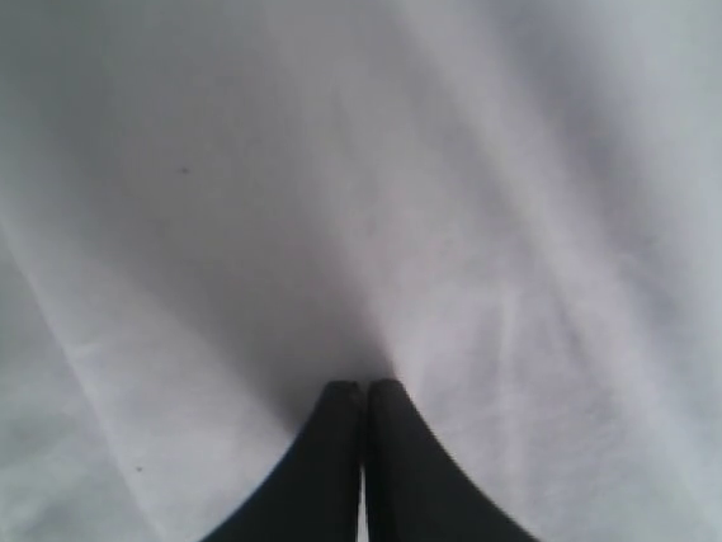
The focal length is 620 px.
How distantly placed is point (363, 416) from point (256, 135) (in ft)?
0.174

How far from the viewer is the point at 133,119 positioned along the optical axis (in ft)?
0.355

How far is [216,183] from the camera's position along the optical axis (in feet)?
0.367

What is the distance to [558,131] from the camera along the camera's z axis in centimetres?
11.1

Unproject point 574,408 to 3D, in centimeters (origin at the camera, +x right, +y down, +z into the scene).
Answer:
(3.9, 2.5, 11.5)

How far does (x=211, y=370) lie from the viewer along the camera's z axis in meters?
0.119

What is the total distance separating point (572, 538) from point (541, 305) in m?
0.043

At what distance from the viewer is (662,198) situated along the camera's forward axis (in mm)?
110

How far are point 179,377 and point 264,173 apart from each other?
0.042 m

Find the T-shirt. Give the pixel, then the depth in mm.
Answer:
[340, 165], 114 mm

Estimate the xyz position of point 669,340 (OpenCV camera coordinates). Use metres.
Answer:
(0.055, 0.012, 0.112)

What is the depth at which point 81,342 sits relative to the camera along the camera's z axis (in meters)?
0.119

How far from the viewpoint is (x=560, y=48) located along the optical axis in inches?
4.30

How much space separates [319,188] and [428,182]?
2.0 cm

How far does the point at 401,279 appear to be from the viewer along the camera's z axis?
0.116 metres
